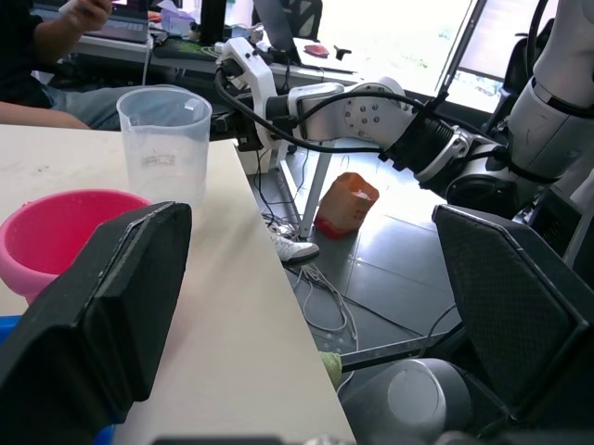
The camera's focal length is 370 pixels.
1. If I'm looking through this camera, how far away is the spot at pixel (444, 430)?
349 mm from the camera.
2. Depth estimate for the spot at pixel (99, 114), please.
I'd estimate 998 mm.
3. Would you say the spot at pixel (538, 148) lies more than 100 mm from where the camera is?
yes
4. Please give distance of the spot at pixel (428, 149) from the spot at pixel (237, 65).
Roughly 228 mm.
